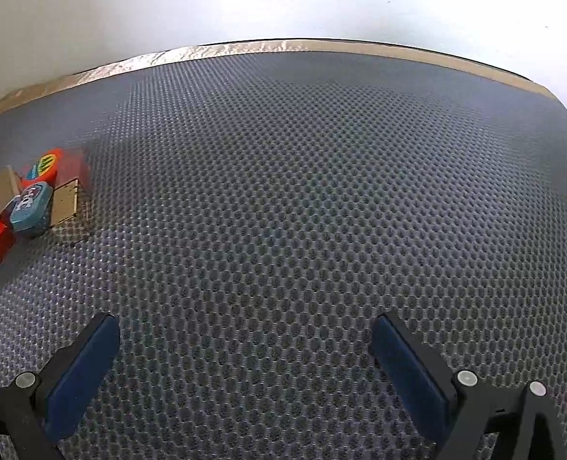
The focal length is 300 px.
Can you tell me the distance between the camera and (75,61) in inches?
15.38

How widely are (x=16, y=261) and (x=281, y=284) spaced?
18.4 cm

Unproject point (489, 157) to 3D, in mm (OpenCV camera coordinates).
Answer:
(155, -52, 180)

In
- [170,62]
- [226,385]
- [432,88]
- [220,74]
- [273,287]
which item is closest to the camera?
[226,385]

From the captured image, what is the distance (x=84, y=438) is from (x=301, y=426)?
0.10 m

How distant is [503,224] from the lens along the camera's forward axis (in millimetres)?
145

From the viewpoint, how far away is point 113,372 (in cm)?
10.9

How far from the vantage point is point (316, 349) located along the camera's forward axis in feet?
0.39

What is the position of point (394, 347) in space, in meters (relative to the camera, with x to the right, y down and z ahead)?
(0.040, 0.041, 0.095)

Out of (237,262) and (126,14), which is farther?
(126,14)

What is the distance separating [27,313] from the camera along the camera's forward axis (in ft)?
0.41

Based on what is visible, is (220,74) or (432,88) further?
(220,74)

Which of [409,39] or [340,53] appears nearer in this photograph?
[340,53]

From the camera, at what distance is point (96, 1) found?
0.30 m

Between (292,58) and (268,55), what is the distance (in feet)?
0.10

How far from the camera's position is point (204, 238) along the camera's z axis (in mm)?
154

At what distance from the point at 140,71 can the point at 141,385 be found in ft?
1.21

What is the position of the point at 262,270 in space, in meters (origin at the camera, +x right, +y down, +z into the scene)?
(-0.010, 0.019, 0.139)

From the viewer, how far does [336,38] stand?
351 millimetres

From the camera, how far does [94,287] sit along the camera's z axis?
136mm

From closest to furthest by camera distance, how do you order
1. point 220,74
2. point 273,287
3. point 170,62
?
point 273,287 < point 220,74 < point 170,62

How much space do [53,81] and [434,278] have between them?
635 mm

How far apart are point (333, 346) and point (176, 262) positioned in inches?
3.43
